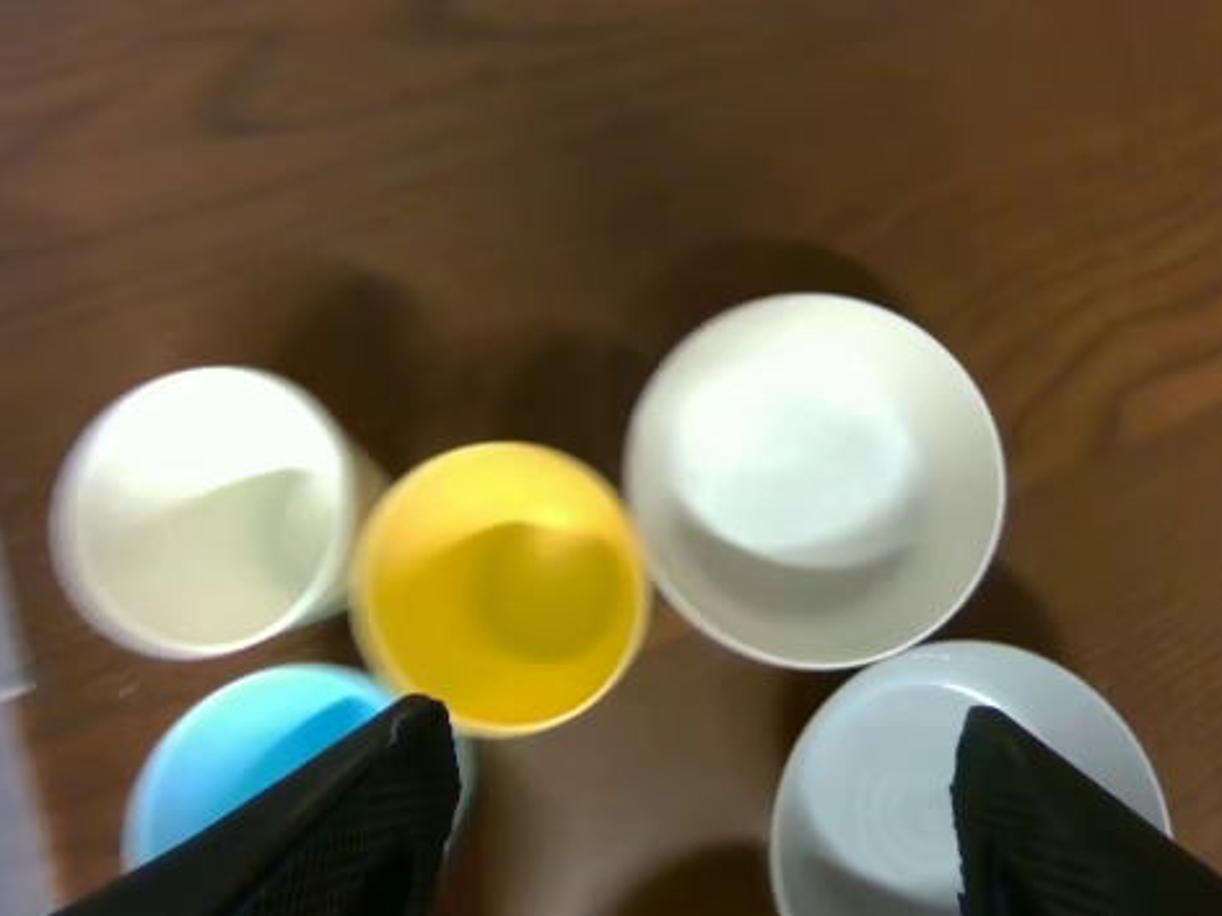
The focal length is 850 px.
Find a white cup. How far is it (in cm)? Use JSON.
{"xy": [219, 489], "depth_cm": 27.0}
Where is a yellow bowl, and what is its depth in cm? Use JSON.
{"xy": [502, 585], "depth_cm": 29.8}
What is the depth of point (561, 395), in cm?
31.3
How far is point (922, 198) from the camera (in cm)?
32.9
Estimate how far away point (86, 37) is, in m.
0.34
